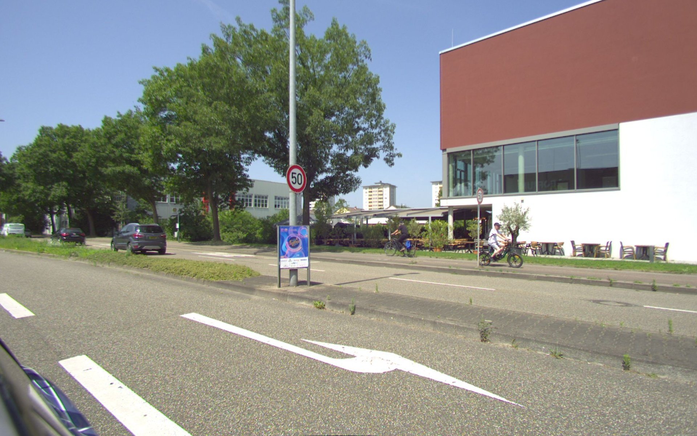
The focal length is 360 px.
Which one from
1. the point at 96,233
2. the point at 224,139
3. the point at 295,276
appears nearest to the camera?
the point at 295,276

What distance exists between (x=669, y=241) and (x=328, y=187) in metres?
18.8

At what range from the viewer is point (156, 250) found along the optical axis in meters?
17.7

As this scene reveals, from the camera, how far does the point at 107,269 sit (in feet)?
40.2

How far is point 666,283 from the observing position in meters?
10.1

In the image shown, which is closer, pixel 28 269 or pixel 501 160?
pixel 28 269

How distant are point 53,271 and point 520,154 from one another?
24542 mm

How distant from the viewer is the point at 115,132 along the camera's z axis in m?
37.5

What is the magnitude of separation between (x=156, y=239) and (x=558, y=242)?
22.2 meters

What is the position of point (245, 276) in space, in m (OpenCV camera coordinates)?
(-2.42, 1.43, 8.93)

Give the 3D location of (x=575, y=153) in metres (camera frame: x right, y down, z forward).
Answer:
(13.53, -3.57, 21.04)

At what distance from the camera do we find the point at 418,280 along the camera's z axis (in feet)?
35.2

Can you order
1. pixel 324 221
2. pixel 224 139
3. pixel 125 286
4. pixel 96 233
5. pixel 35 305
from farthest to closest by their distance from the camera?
pixel 96 233, pixel 324 221, pixel 224 139, pixel 125 286, pixel 35 305

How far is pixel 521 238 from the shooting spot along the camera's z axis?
22.9 m

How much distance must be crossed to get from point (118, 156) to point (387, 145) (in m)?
28.6

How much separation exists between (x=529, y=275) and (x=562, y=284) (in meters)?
1.31

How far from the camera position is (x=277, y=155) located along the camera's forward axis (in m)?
24.2

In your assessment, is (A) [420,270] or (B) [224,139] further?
(B) [224,139]

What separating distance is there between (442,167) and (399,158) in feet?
16.4

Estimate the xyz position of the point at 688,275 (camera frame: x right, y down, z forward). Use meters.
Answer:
(10.83, 1.80, 11.36)

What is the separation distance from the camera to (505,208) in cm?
1997

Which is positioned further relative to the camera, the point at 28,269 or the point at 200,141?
the point at 200,141

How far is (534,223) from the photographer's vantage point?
22.4 m
